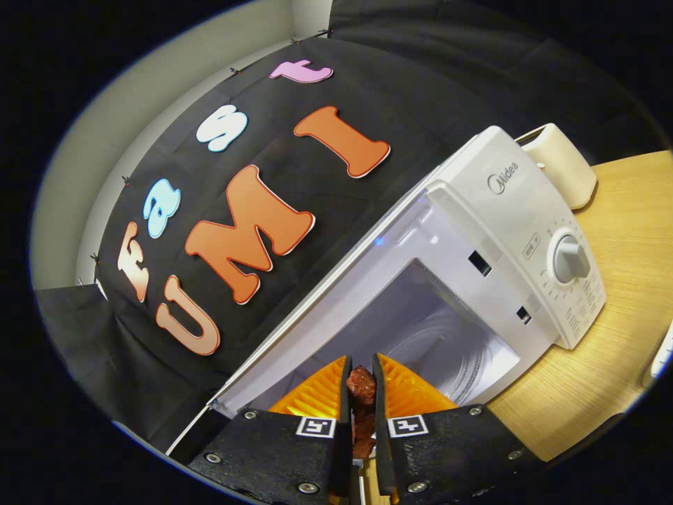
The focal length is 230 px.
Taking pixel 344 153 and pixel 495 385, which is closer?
pixel 495 385

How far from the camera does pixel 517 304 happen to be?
0.420 feet

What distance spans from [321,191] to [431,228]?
0.462 meters

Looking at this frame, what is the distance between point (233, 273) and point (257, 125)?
520 mm

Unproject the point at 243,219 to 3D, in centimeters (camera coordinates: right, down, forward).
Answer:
(-25.6, -10.1, 57.2)

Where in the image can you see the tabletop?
(624, 294)

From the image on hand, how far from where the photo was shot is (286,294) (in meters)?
0.569

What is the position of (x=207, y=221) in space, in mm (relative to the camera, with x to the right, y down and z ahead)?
(-383, -103, 582)

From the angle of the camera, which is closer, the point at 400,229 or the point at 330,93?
the point at 400,229

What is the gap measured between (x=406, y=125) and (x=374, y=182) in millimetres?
236

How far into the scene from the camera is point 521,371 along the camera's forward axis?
138 mm

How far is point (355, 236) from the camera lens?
547 millimetres

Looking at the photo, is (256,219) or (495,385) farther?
(256,219)

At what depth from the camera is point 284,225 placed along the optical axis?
56.1 cm

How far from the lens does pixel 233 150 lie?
57.8 cm

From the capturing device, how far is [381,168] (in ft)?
1.767

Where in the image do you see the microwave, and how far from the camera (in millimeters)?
(505, 231), 101 millimeters

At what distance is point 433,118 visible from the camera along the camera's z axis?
0.520m

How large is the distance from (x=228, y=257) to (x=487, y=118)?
0.957 metres
